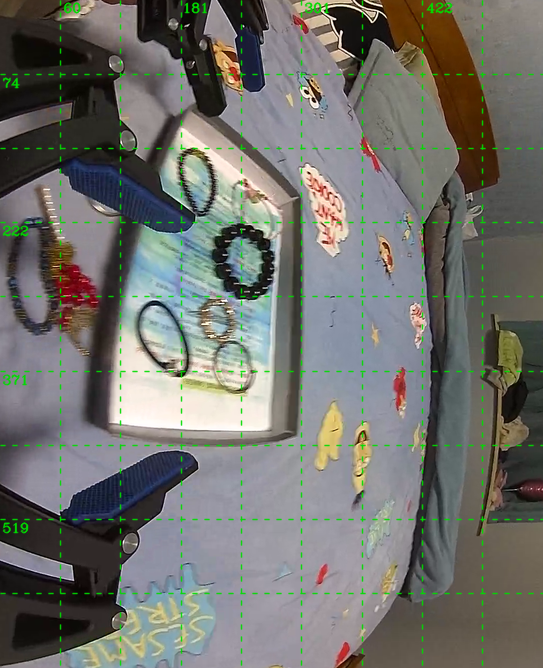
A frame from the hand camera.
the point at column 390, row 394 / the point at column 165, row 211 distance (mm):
646
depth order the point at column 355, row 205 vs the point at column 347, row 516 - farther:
point at column 355, row 205
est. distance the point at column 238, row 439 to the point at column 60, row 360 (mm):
150
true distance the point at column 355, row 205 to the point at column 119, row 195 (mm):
619
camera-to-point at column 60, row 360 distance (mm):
156
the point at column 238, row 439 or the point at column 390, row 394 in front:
point at column 238, row 439
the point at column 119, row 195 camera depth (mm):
77
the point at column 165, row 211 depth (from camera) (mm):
93
